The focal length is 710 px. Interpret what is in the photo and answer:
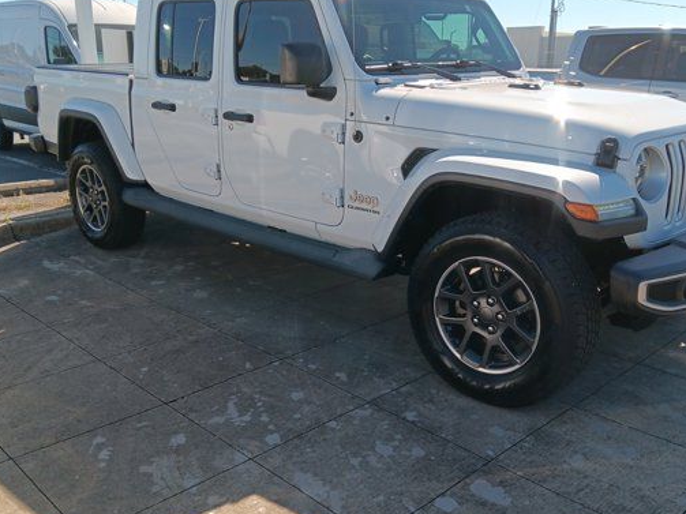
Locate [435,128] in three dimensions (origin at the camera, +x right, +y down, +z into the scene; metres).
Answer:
(0.47, -0.65, 3.60)

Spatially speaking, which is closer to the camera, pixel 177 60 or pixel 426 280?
pixel 426 280

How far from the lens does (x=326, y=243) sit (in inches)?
173

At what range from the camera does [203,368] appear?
4014 millimetres

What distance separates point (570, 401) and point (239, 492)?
5.79ft

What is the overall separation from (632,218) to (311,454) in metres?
1.74

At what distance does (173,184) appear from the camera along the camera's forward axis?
5415 mm

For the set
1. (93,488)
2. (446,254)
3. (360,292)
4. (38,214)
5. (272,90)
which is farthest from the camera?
(38,214)

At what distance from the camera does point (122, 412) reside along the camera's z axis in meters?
3.55

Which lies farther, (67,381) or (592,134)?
(67,381)

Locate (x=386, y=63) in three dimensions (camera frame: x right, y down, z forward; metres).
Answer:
(0.25, -1.11, 4.09)

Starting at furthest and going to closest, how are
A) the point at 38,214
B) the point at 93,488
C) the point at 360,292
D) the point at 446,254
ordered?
the point at 38,214, the point at 360,292, the point at 446,254, the point at 93,488

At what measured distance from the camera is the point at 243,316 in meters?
4.78

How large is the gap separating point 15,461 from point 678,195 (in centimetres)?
331

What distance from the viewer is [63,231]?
22.8 feet

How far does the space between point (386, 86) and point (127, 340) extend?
219 cm

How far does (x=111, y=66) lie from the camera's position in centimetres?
706

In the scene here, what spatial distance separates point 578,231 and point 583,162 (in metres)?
0.36

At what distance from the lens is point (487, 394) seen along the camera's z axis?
139 inches

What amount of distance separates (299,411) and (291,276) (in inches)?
84.7

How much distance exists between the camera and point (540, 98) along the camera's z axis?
3626 millimetres

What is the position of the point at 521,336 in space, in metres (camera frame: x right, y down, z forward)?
(0.86, 0.38, 3.42)
